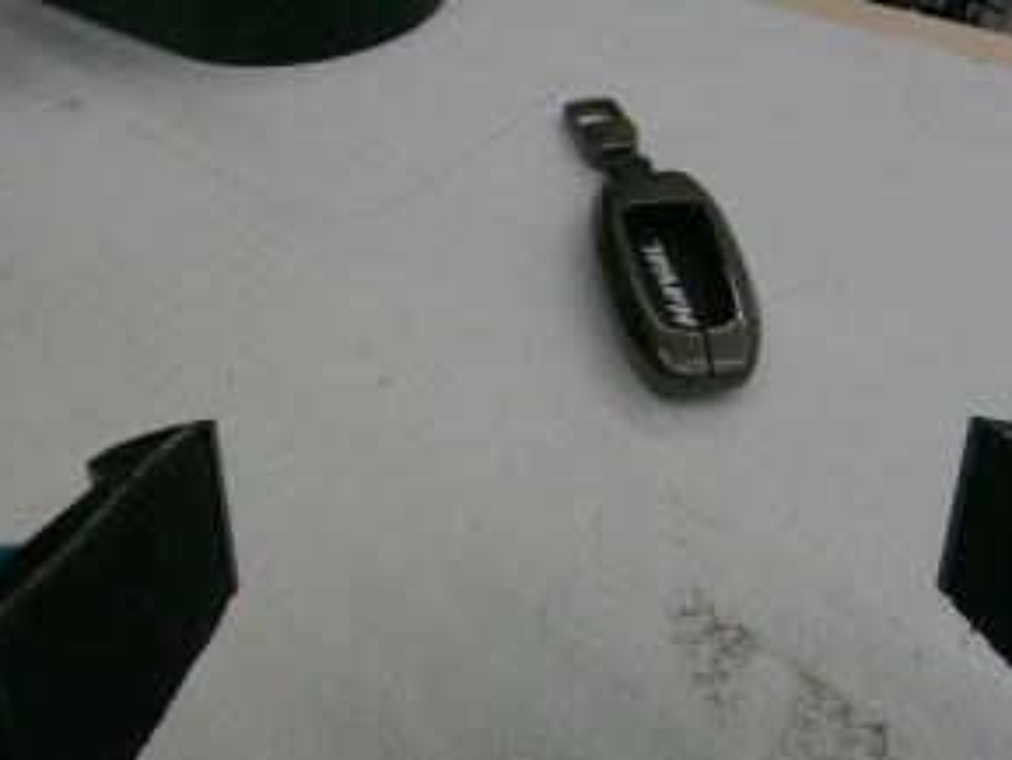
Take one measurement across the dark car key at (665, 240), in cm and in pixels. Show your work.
Real size ≈ 3.6 cm
Opposite edges: (603, 261), (722, 221)
Apparent size = √((722 - 603)² + (261 - 221)²) = 126 px
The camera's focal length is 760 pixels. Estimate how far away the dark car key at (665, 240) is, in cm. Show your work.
Distance = focal length × real size / apparent size = 760 × 3.6 / 126 = 21.7 cm
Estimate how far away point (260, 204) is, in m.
0.27
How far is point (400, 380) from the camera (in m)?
0.21
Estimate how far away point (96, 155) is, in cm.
29.2
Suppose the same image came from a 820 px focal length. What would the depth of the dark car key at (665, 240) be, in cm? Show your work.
Distance = focal length × real size / apparent size = 820 × 3.6 / 126 = 23.4 cm
